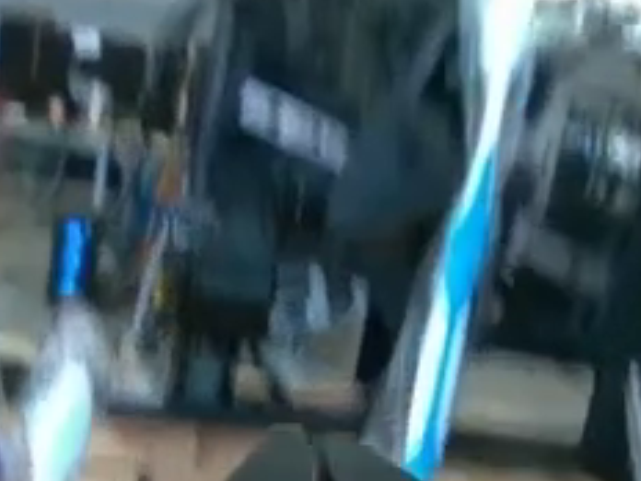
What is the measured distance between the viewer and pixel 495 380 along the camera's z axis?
2.695ft

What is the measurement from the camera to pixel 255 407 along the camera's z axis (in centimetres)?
72.5

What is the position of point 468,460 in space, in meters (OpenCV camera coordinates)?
(0.120, 0.182, 0.741)

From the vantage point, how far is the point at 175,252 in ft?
2.436

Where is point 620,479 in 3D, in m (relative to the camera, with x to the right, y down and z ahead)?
(0.240, 0.194, 0.737)

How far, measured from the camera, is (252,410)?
718 millimetres

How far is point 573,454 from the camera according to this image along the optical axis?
0.765m

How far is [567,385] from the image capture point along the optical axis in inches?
31.88

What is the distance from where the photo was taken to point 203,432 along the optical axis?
27.10 inches

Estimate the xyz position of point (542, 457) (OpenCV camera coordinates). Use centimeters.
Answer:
(18.4, 18.2, 75.8)

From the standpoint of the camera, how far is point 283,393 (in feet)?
2.493

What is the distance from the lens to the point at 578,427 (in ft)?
2.601
